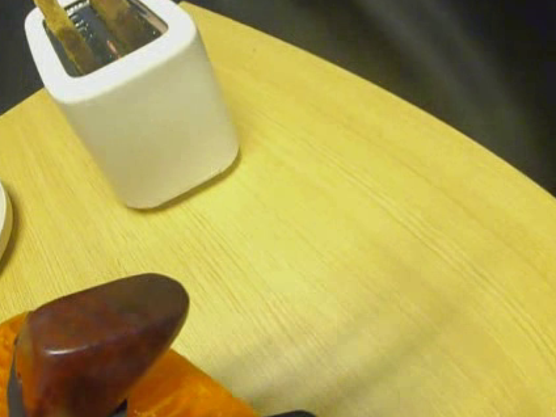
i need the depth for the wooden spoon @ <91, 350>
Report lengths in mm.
71mm.
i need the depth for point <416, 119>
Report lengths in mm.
379mm.
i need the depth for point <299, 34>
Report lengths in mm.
783mm.
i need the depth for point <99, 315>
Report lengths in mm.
77mm.
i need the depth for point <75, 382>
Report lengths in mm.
72mm.
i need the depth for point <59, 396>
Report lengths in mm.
72mm.
